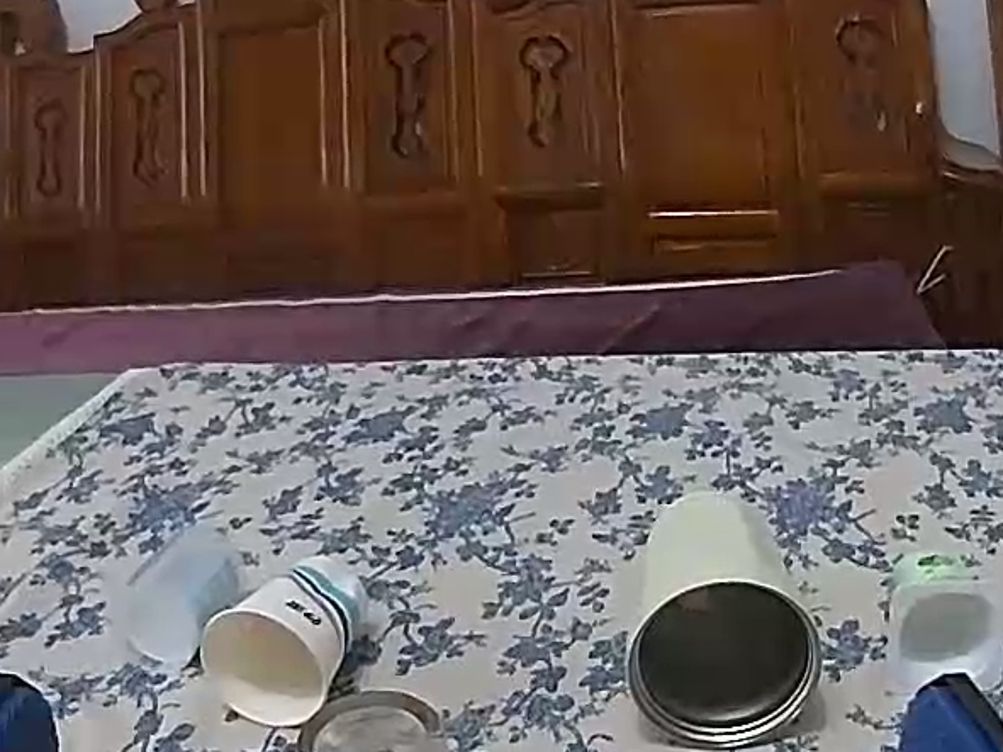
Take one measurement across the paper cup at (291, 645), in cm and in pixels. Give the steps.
Physical span ≈ 9.4 cm
Endpoints: (223, 693), (366, 595)
Span in the image = √((366 − 223)² + (693 − 595)²) = 173 px
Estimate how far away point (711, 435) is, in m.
0.785
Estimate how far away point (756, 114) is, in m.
1.480
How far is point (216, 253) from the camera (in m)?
1.722
